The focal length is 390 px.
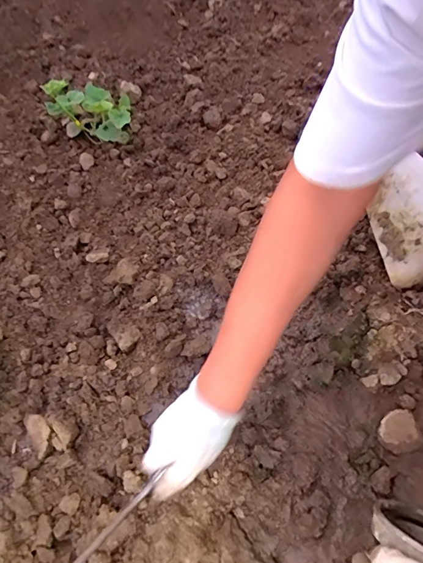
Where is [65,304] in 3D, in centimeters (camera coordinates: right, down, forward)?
(-24.0, 3.8, 63.5)

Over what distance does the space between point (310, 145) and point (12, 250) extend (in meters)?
0.558

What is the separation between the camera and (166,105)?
86.4 centimetres

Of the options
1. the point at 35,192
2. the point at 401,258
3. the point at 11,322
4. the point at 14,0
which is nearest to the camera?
the point at 401,258

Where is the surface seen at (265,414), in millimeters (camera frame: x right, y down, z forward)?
(70, 171, 497)

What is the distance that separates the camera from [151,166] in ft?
2.475

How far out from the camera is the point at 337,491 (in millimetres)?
458

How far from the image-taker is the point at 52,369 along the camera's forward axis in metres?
0.580

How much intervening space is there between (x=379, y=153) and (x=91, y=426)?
47.9cm

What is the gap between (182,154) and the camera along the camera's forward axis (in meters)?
0.777

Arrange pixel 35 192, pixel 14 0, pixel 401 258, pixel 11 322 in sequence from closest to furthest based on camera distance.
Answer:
pixel 401 258
pixel 11 322
pixel 35 192
pixel 14 0

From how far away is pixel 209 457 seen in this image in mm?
380

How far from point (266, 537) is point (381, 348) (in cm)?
27.3

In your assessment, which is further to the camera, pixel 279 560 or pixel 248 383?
pixel 279 560

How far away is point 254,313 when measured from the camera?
0.363 metres

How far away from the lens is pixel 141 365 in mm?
574

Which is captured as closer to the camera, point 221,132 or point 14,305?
point 14,305

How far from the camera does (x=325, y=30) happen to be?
37.61 inches

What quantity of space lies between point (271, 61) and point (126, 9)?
18.89 inches

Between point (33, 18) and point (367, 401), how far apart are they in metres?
1.182

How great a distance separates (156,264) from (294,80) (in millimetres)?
540

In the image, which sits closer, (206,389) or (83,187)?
(206,389)

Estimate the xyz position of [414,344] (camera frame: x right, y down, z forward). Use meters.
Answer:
(0.266, 0.083, 0.506)
